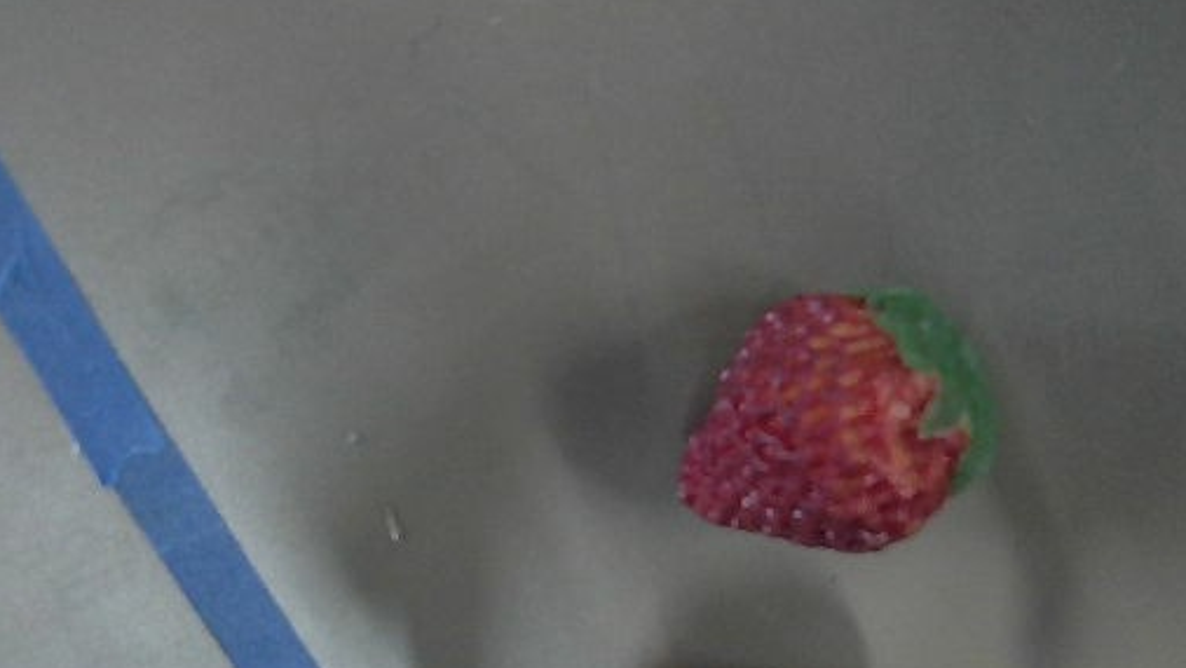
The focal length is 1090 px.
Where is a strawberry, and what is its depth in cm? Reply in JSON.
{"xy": [854, 416], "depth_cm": 12.3}
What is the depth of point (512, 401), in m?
0.145
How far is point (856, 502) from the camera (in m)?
0.126
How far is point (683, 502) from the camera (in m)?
0.145
